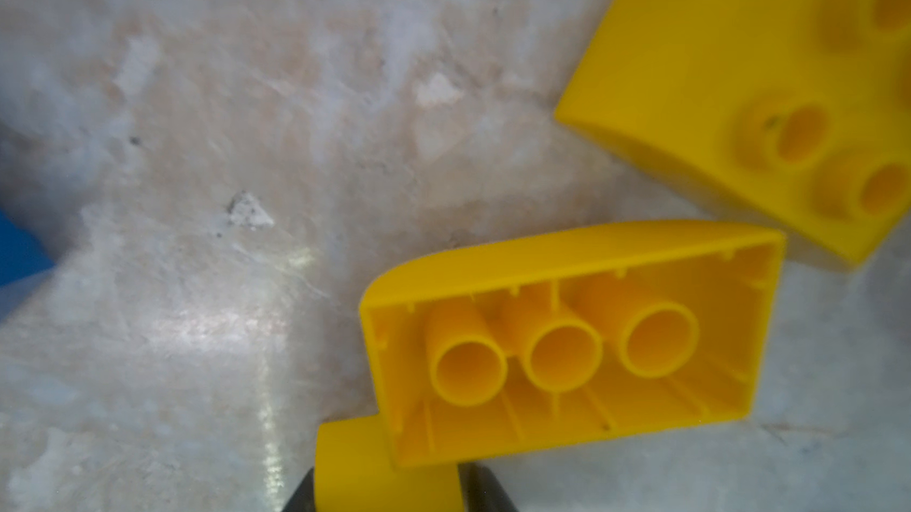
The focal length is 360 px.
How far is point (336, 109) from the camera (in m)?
0.067
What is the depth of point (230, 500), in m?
0.098
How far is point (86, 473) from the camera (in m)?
0.094
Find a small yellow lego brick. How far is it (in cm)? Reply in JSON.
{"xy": [593, 333], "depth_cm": 6.0}
